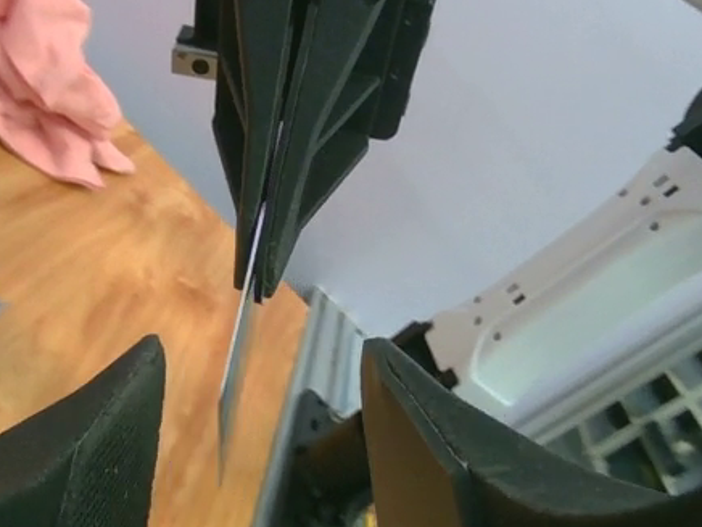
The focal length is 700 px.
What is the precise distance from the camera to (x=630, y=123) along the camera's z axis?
708 mm

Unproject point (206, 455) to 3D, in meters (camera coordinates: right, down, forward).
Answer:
(-0.096, 0.127, 0.454)

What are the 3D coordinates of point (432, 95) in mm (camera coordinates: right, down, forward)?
(79, -168, 712)

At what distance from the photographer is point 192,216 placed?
0.664 metres

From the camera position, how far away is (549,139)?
2.372 ft

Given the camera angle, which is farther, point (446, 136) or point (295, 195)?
point (446, 136)

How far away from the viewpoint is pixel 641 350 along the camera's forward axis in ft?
2.566

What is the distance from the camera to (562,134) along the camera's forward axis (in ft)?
2.362

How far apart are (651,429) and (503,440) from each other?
219.20 inches

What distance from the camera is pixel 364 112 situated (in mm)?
220

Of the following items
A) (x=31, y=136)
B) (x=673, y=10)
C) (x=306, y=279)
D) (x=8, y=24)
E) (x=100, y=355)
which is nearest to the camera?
(x=100, y=355)

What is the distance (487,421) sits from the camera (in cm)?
9.9

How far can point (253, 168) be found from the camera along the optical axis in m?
0.172

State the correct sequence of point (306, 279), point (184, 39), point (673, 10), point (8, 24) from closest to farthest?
1. point (184, 39)
2. point (8, 24)
3. point (673, 10)
4. point (306, 279)

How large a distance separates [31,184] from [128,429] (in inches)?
17.42

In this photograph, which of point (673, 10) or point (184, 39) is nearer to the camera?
point (184, 39)

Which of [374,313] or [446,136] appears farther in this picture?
[374,313]

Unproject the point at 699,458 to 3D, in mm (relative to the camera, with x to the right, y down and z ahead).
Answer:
(2214, 1249, 4708)

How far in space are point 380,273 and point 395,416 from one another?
69.5cm

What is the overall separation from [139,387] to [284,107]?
90 mm

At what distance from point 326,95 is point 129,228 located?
1.391 ft

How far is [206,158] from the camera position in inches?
29.17

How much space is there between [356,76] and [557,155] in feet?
1.858
